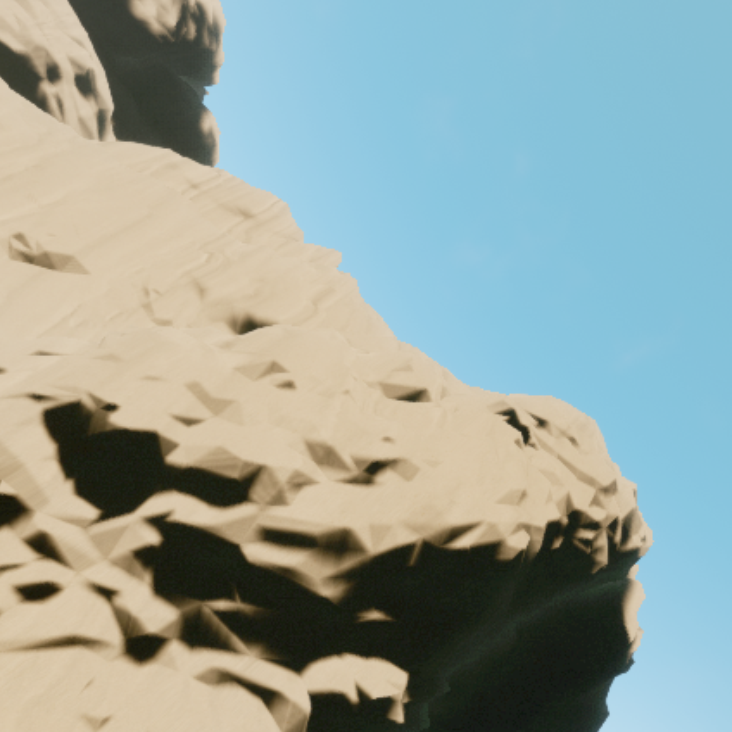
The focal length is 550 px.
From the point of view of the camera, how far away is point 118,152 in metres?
31.6

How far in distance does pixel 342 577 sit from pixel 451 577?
2.53 metres

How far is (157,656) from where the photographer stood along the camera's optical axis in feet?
38.7

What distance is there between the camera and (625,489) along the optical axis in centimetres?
1785

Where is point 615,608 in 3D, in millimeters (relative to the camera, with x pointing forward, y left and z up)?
(20456, -9619, -9293)

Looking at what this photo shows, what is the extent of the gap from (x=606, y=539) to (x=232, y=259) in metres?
18.5

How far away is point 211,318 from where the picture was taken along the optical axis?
2242 cm

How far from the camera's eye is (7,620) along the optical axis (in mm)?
11315

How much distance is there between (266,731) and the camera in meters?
11.1

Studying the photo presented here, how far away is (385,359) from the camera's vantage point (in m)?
17.2

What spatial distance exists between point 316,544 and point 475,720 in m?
9.02

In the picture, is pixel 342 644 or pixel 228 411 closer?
pixel 342 644

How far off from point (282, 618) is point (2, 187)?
59.5 feet

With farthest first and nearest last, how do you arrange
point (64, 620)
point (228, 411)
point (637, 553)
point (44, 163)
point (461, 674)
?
point (44, 163) → point (637, 553) → point (461, 674) → point (228, 411) → point (64, 620)

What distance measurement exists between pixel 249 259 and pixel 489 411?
547 inches

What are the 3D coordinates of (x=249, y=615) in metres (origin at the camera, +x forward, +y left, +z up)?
(12.01, 2.42, -5.32)

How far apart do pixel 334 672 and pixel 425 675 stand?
223cm

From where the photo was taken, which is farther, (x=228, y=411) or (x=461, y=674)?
(x=461, y=674)

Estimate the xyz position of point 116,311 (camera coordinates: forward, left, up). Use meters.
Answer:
(20.33, 8.72, 1.92)

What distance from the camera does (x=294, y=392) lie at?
47.2 ft

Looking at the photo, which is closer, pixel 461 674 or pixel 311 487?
pixel 311 487

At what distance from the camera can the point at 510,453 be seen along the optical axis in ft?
49.0

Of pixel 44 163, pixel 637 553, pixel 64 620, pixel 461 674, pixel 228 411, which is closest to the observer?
pixel 64 620
